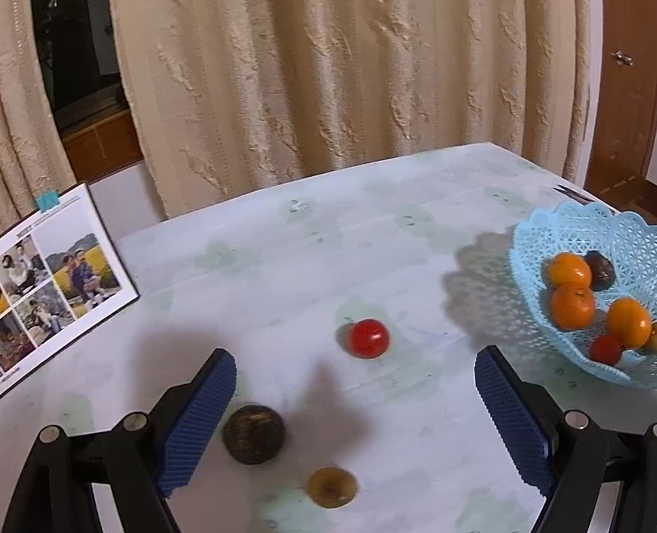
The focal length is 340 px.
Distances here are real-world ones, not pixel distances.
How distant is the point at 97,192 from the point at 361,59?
0.619m

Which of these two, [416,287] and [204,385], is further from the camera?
[416,287]

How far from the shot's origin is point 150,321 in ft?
1.003

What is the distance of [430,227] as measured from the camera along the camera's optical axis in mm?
359

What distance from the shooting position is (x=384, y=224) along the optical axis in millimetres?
375

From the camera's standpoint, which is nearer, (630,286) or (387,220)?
(630,286)

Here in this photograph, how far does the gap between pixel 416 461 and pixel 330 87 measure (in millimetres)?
565

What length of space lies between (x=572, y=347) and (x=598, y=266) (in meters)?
0.134

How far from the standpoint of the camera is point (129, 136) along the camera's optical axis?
565 millimetres

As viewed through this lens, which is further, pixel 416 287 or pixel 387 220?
pixel 387 220

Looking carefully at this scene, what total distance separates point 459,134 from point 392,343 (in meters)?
0.697

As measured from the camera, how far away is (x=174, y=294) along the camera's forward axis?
0.333m

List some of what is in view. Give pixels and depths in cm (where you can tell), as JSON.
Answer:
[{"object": "dark wrinkled purple-brown fruit", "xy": [602, 270], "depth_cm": 22.7}, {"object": "smooth shiny red tomato", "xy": [369, 338], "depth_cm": 23.3}, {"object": "flat glossy photo calendar card", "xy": [28, 296]}, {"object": "small dull amber-brown fruit", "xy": [332, 487], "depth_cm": 15.4}]

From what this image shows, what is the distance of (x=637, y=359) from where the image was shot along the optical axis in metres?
0.178

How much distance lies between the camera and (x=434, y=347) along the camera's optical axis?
0.787ft

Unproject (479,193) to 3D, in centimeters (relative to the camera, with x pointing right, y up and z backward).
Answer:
(19.6, 9.5, -40.3)

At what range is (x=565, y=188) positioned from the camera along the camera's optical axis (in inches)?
15.47

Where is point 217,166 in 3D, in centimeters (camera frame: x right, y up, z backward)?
(-21.8, 19.3, -61.9)
